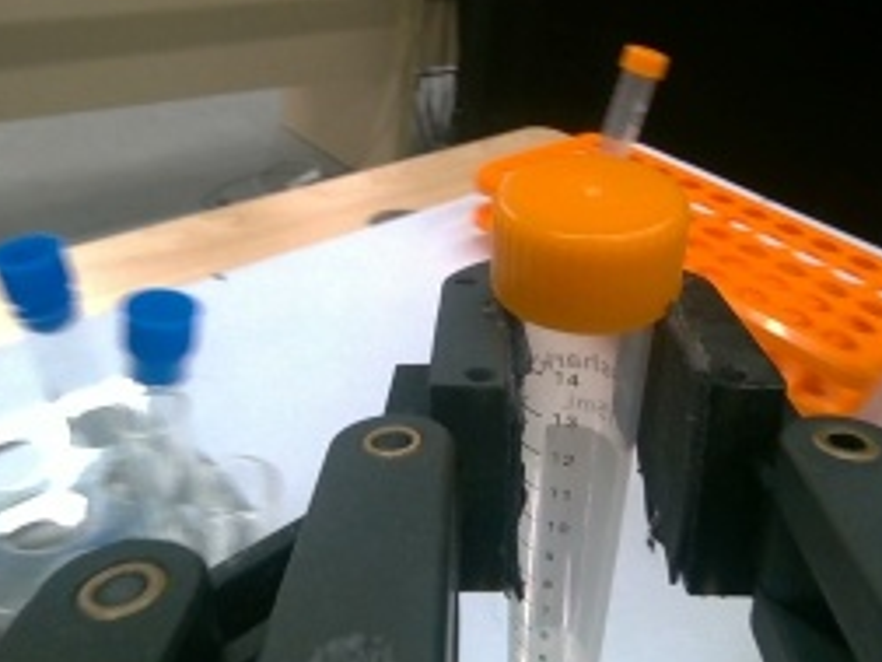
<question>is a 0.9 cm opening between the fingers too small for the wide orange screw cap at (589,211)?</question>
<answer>yes</answer>
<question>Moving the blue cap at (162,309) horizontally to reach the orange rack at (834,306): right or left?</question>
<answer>right</answer>
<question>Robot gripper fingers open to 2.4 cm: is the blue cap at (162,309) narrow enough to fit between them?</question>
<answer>yes</answer>
